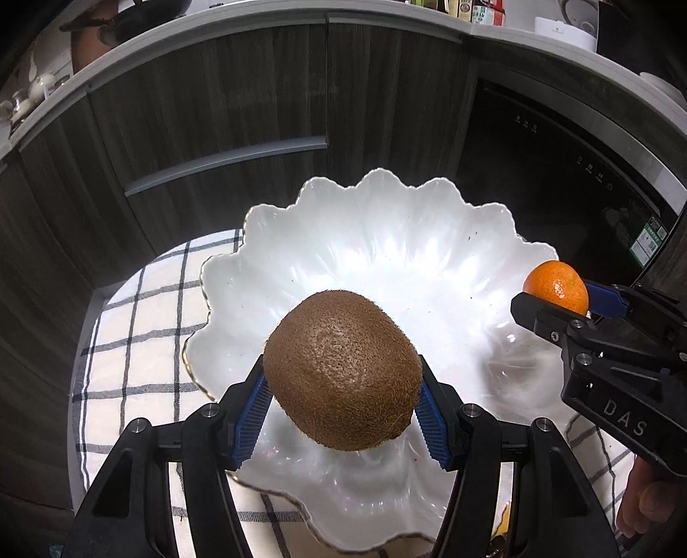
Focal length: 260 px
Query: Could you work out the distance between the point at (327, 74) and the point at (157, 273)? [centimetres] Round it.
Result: ~55 cm
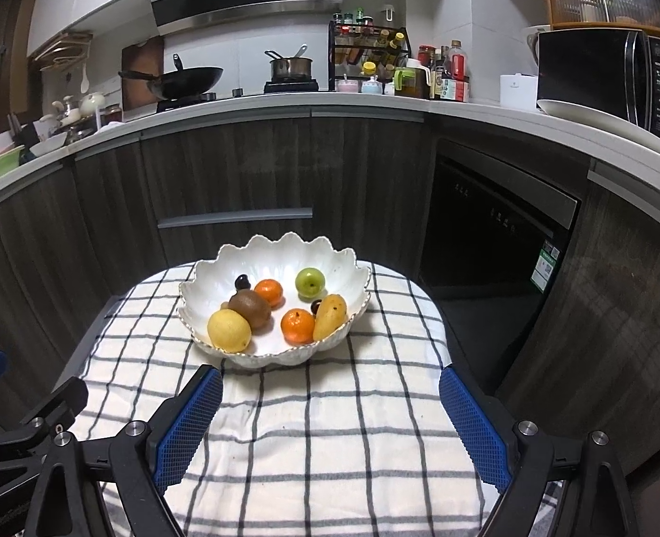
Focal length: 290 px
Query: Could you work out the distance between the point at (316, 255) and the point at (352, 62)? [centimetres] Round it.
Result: ~110 cm
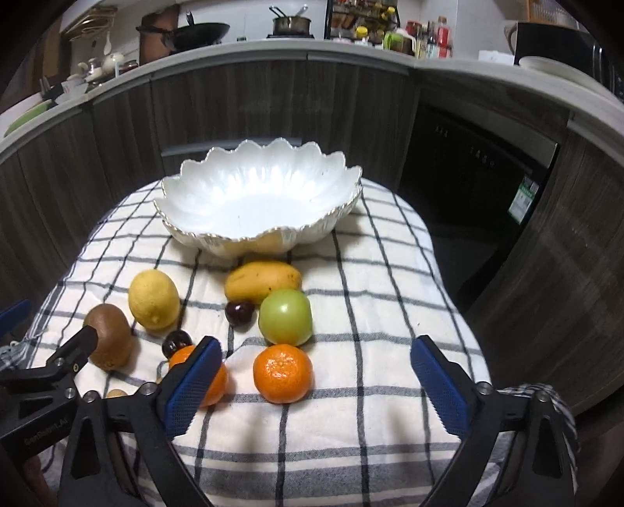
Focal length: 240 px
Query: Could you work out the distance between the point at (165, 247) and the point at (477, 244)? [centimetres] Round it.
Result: ~61 cm
